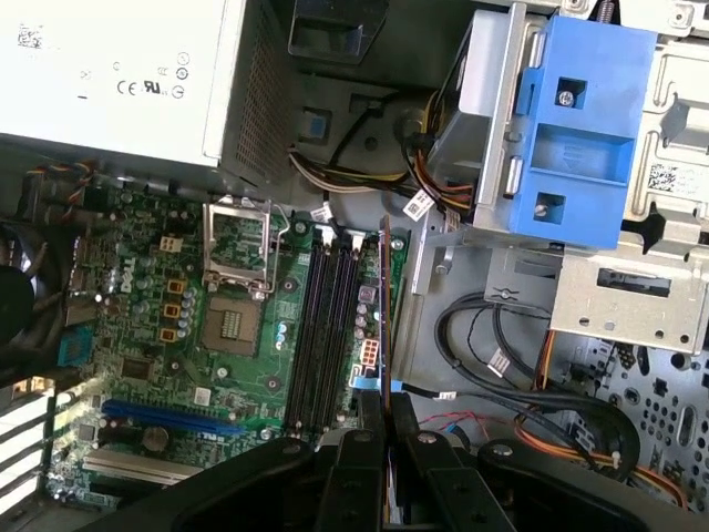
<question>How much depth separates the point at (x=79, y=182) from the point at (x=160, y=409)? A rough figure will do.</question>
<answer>50 mm</answer>
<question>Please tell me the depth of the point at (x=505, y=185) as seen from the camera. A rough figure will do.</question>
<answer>171 mm</answer>
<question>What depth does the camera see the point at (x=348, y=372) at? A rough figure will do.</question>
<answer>325 mm</answer>
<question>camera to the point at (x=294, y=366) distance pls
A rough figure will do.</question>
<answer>321 mm</answer>
